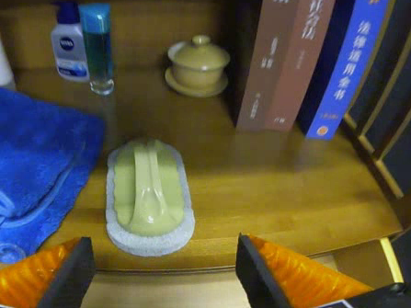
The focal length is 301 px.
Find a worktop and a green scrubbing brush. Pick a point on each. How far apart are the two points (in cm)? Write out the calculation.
Worktop: pixel (272, 187), depth ≈ 29.3 cm
Green scrubbing brush: pixel (150, 198), depth ≈ 22.0 cm
Difference in the image plane ≈ 12.2 cm
Depth difference = 29.3 − 22.0 = 7.3 cm
Distance = √(difference in the image plane² + depth difference²) = √(12.2² + 7.3²) = 14.2 cm
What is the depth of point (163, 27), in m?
0.429
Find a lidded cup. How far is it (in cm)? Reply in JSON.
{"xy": [199, 65], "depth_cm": 37.5}
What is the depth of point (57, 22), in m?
0.374
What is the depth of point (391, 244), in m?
0.233
